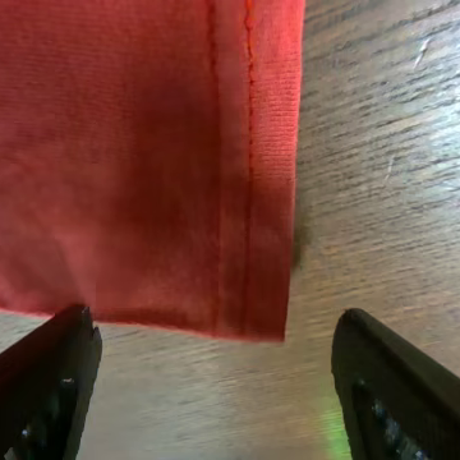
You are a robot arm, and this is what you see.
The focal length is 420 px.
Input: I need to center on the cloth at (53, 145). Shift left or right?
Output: Left
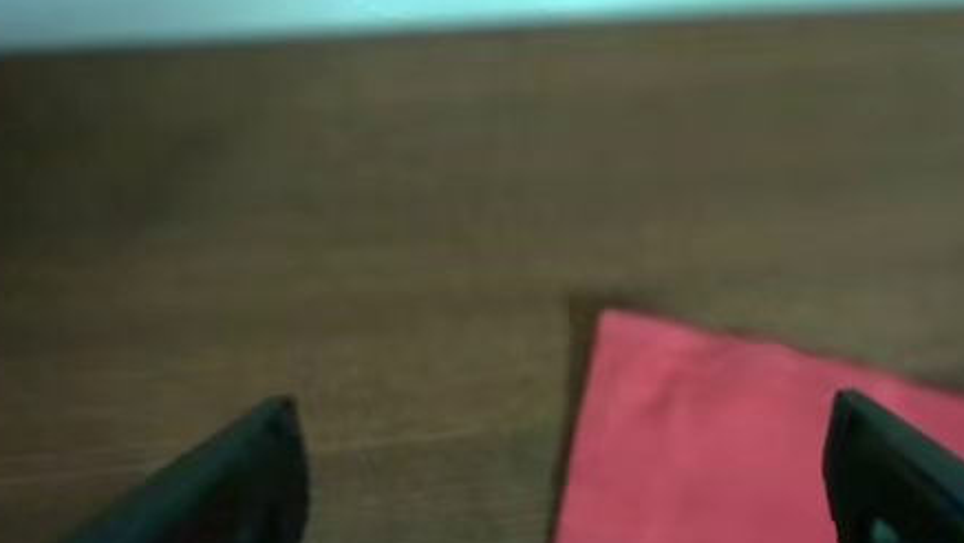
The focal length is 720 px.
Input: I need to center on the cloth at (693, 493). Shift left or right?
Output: Right
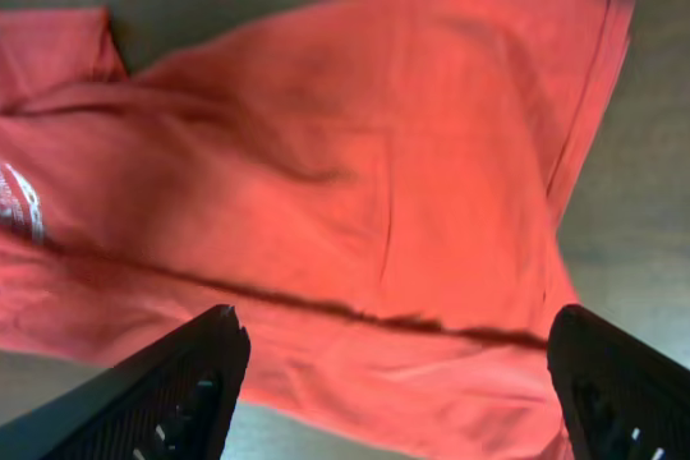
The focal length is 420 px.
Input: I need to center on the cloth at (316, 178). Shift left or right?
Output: Left
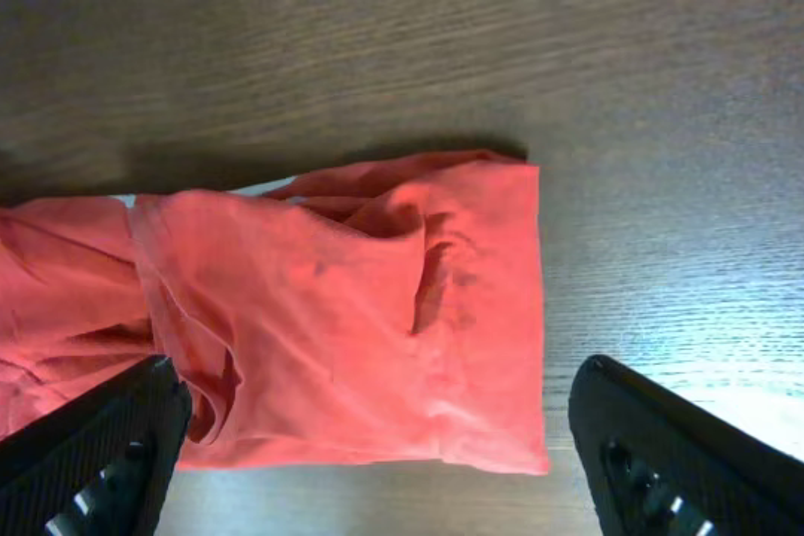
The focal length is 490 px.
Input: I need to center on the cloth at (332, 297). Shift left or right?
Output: Left
